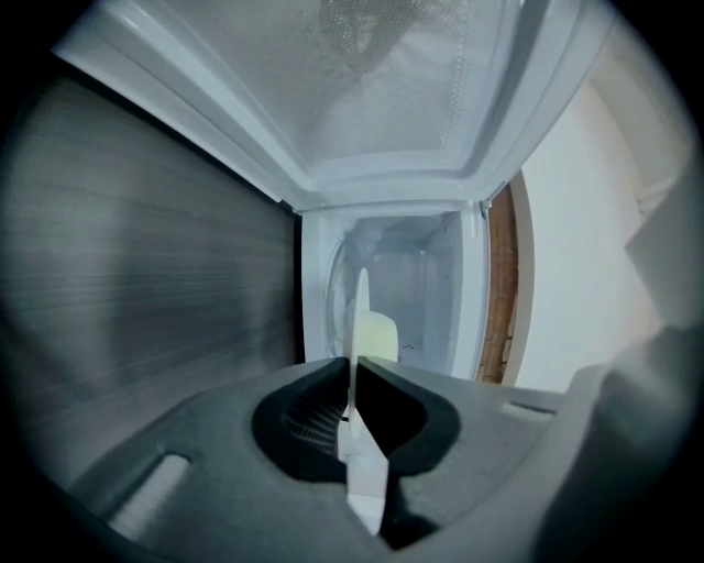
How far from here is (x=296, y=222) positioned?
0.771 feet

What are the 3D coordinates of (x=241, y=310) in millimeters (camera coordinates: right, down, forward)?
(-111, 31, 148)

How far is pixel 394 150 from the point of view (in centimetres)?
11.4

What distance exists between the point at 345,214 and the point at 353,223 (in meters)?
0.096

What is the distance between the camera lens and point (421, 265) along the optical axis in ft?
1.424

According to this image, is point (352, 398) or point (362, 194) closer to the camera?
point (352, 398)

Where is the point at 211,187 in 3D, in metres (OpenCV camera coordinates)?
(-0.121, -0.080, 0.107)

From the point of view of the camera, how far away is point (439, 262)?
320 mm

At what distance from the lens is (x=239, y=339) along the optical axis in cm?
14.3

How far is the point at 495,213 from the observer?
553mm

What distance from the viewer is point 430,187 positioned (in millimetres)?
146

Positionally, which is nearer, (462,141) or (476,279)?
(462,141)

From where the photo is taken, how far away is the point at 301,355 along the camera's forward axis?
0.819 feet

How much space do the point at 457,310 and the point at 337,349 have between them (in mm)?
196

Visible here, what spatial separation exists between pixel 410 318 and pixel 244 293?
1.348ft

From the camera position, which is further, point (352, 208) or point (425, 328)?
point (425, 328)

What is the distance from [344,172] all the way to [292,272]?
150mm

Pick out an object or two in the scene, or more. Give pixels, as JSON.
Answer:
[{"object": "dish", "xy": [356, 319]}]
